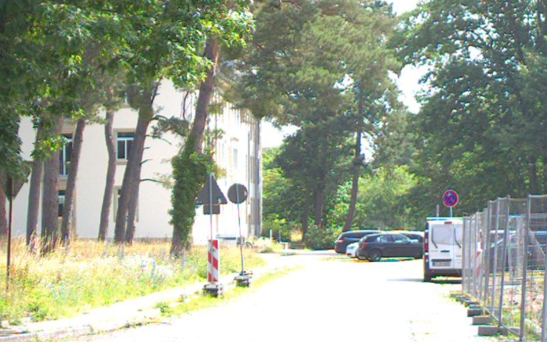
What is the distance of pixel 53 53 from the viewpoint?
3483cm

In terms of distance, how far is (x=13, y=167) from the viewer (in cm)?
3729

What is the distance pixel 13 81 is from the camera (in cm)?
3578

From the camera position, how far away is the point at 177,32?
36.3m

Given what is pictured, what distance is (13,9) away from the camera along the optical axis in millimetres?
37971

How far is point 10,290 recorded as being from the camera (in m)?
38.4

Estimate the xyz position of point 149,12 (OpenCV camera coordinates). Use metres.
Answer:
(-1.91, -2.43, 36.90)

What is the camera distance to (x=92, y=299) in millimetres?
44569

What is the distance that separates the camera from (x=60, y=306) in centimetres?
4048

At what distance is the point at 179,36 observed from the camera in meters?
36.4
